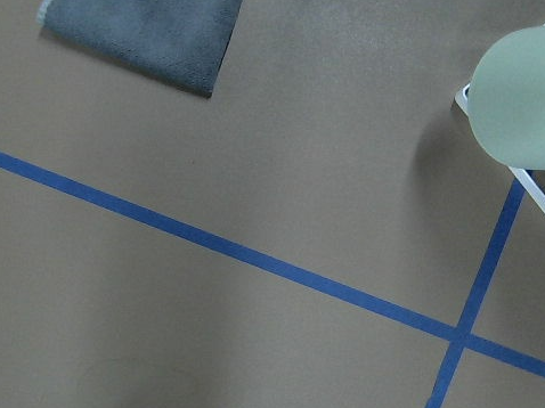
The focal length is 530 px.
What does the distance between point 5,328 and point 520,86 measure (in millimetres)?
348

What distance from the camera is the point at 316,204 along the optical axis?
1.177ft

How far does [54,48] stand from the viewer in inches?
14.06

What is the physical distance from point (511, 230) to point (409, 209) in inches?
2.73

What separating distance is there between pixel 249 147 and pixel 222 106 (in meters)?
0.033

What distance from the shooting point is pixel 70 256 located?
35.4 centimetres

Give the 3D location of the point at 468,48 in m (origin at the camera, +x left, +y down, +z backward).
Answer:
(-0.132, -0.105, -0.363)

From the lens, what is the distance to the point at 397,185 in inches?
14.18

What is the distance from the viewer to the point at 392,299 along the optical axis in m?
0.358

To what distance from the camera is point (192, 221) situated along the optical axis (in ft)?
1.170

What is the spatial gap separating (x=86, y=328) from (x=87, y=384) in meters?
0.038

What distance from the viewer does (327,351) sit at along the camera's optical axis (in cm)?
35.7

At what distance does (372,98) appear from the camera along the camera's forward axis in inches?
14.22

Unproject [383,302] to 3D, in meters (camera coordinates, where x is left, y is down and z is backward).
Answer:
(-0.075, 0.067, -0.358)

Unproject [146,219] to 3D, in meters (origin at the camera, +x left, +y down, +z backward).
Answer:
(0.086, 0.010, -0.356)

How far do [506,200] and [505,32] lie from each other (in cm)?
11.3

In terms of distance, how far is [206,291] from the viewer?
35.6 centimetres

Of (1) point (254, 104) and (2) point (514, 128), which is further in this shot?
(1) point (254, 104)

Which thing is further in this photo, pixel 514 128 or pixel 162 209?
pixel 162 209

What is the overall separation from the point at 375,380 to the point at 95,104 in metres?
0.267

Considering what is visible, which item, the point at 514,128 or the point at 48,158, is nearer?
the point at 514,128
